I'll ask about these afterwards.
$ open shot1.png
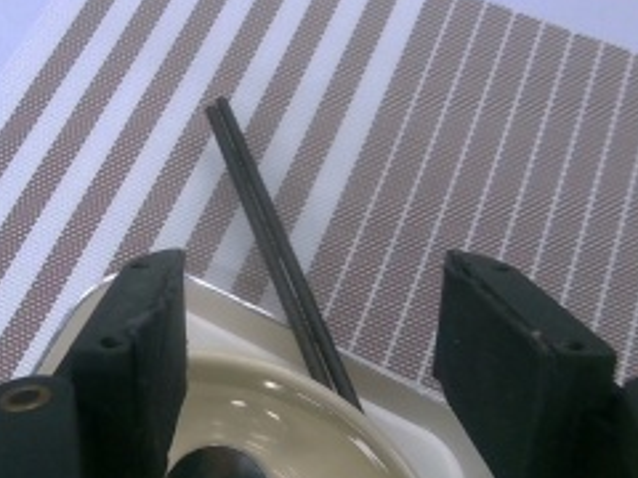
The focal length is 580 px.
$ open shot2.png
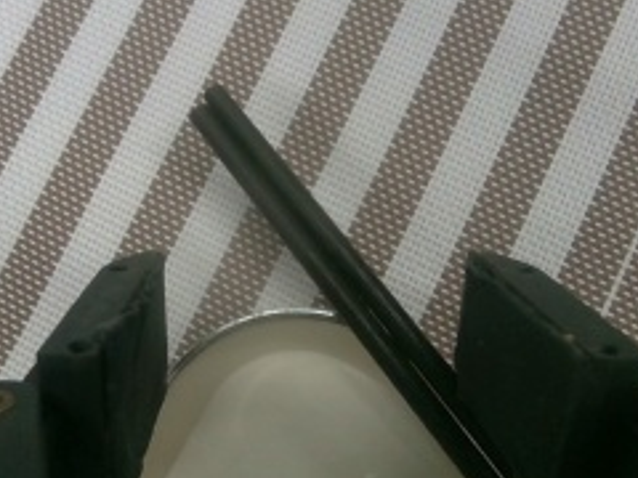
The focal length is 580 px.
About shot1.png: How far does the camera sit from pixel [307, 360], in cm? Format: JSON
{"result_cm": 18.4}

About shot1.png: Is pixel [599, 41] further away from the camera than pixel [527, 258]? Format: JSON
{"result": true}

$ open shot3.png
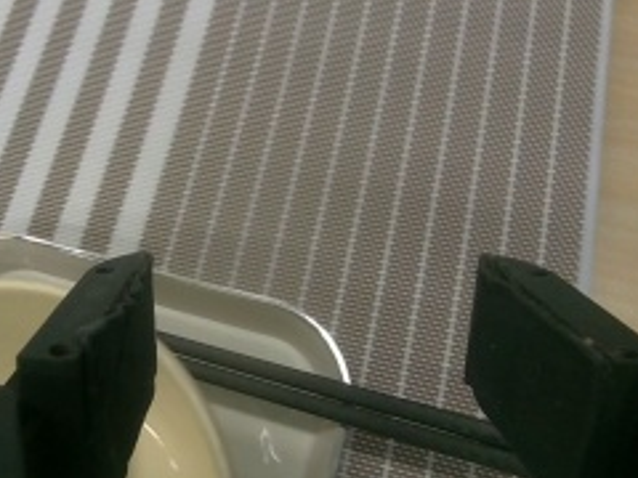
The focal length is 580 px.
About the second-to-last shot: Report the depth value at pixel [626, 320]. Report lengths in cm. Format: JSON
{"result_cm": 13.2}

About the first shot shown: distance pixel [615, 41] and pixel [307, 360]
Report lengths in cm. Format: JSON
{"result_cm": 19.3}

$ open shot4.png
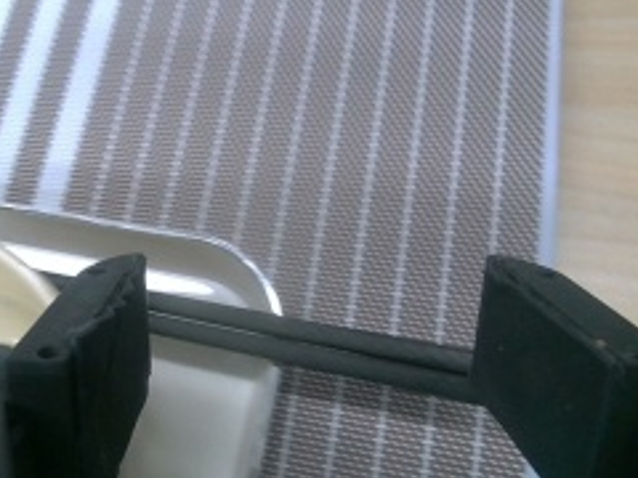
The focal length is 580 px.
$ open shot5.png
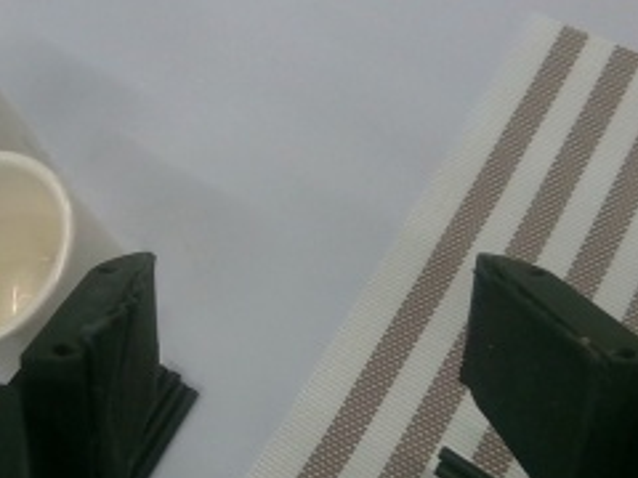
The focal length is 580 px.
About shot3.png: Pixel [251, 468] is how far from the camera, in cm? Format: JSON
{"result_cm": 18.5}

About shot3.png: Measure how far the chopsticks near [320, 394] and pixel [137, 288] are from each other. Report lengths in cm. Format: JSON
{"result_cm": 9.7}

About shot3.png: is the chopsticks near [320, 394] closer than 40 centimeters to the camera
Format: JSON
{"result": true}

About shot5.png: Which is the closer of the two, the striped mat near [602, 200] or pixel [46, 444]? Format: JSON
{"result": "pixel [46, 444]"}

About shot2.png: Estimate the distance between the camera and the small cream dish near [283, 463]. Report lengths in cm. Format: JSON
{"result_cm": 12.3}

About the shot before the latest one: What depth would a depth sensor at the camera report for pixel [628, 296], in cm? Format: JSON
{"result_cm": 18.9}

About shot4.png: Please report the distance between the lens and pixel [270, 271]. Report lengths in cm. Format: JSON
{"result_cm": 17.9}

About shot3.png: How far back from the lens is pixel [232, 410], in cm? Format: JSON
{"result_cm": 19.0}

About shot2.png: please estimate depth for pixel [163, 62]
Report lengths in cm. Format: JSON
{"result_cm": 13.5}

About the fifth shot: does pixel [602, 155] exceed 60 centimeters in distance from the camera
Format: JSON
{"result": false}

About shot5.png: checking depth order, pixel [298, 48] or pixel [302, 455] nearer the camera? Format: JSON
{"result": "pixel [302, 455]"}

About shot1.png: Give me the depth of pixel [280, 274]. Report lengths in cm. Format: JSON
{"result_cm": 19.4}

